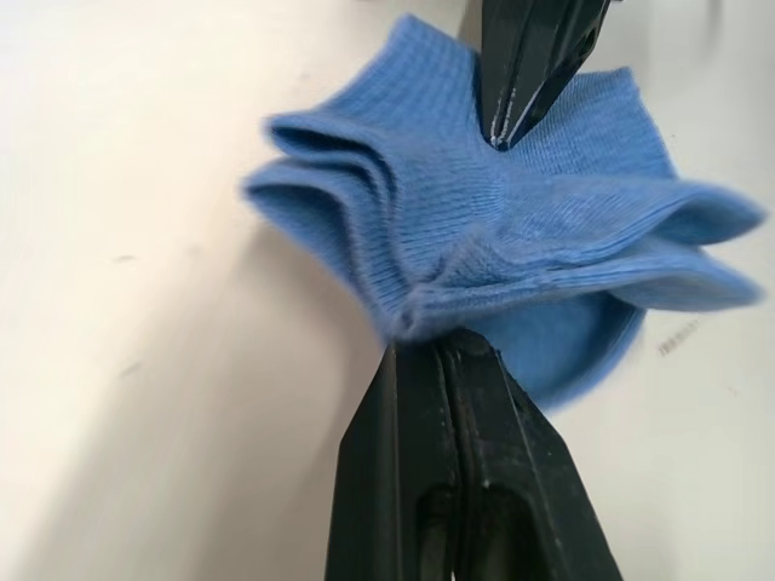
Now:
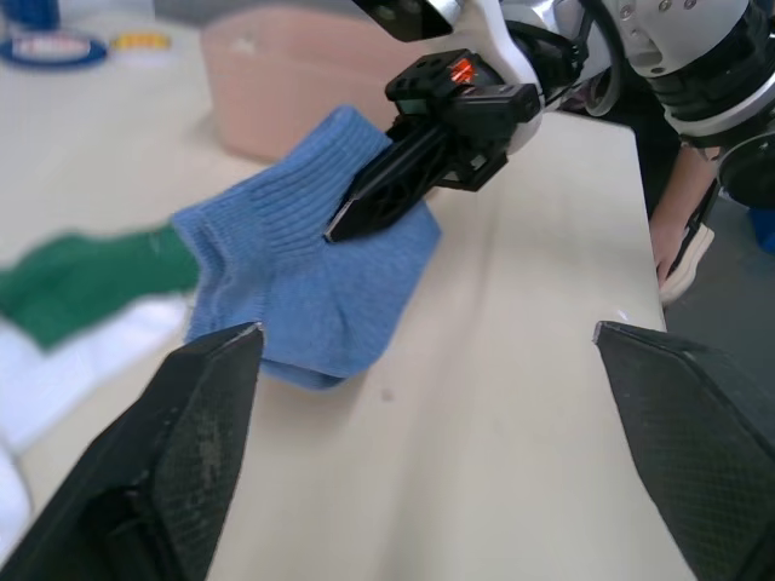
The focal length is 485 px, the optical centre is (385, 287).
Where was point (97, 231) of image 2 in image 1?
out of view
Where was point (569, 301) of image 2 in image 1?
out of view
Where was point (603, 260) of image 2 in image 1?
out of view
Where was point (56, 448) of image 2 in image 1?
out of view
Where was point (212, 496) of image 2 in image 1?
on the gripper
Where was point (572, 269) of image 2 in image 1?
out of view
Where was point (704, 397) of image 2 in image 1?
on the gripper
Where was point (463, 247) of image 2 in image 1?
out of view
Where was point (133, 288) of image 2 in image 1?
out of view
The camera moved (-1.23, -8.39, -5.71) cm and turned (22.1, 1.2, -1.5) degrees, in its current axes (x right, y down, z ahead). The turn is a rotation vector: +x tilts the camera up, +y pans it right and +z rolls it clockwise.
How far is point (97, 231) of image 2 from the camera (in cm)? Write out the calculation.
Same point in image 1: out of view, so can't triangulate
Estimated depth ≈ 32.9 cm
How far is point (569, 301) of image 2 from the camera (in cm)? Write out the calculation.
Same point in image 1: out of view, so can't triangulate
Estimated depth ≈ 33.3 cm
